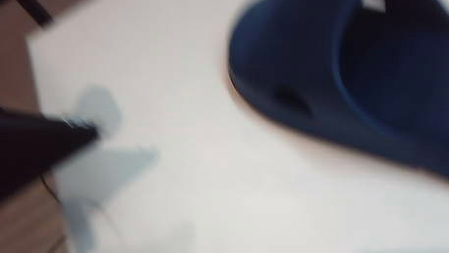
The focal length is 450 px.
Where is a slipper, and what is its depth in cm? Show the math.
Position in the image: (361, 63)
Edges: (393, 160), (442, 5)
Apparent span = √((442 - 393)² + (160 - 5)²) = 163 px
Physical span ≈ 10.8 cm
Distance = focal length × physical span / apparent span = 450 × 10.8 / 163 = 29.8 cm
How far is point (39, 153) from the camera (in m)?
0.279
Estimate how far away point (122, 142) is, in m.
0.386
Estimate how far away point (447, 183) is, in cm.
27.9
